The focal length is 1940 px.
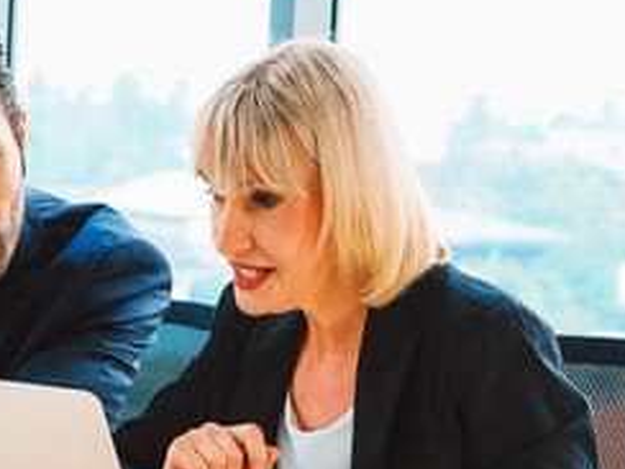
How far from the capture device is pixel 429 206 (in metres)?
2.25

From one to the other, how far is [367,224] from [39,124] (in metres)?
1.77

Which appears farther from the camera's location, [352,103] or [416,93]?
[416,93]

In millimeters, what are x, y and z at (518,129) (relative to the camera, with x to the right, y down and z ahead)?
(343, -175, 3286)

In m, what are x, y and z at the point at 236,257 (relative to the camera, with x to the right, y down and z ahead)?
(-0.08, 0.03, 2.17)

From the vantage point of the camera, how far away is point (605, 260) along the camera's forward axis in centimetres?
324

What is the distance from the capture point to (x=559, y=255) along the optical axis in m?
3.28

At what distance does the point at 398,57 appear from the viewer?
3374 mm

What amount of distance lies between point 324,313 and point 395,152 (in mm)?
201

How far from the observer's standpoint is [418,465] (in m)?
2.09

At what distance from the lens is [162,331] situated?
2471 millimetres

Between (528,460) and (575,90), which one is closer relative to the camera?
(528,460)

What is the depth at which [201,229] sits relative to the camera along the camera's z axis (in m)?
3.63

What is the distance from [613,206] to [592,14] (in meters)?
0.32

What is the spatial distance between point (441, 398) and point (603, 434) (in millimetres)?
228

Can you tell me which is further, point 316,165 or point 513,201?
point 513,201

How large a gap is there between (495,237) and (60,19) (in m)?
1.01

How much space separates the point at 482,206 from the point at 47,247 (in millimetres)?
1073

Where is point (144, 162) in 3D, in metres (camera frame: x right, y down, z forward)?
(-0.32, -0.14, 3.68)

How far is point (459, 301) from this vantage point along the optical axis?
2157 millimetres

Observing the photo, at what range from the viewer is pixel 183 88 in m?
3.63
